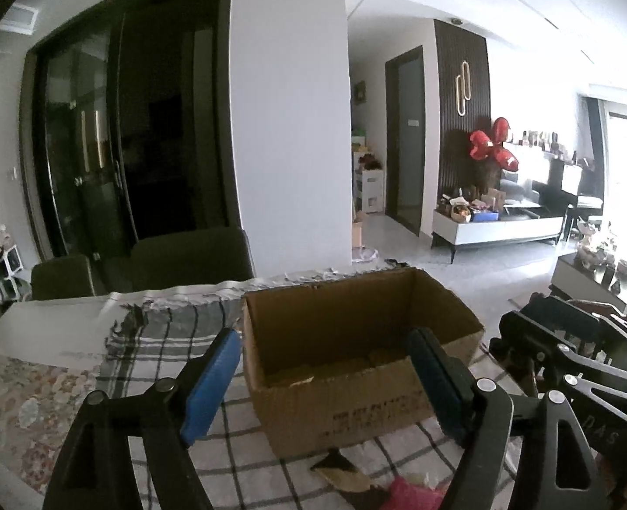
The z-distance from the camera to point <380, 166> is 11.3 feet.
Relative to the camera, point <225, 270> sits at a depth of 2.2 feet.
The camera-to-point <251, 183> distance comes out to 4.2 feet.
